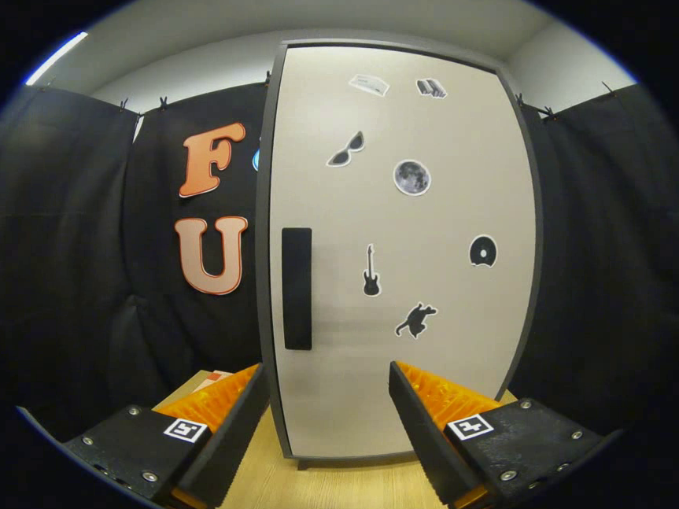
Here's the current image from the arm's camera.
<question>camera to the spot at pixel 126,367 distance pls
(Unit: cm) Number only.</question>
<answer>77</answer>
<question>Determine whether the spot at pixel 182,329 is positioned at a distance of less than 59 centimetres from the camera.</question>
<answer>No.</answer>
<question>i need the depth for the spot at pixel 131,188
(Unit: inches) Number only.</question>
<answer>33</answer>
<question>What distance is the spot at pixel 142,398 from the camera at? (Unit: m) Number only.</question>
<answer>0.78</answer>
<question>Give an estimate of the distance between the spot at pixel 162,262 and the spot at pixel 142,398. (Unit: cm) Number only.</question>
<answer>81</answer>
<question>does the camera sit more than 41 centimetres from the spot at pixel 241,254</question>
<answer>Yes.</answer>
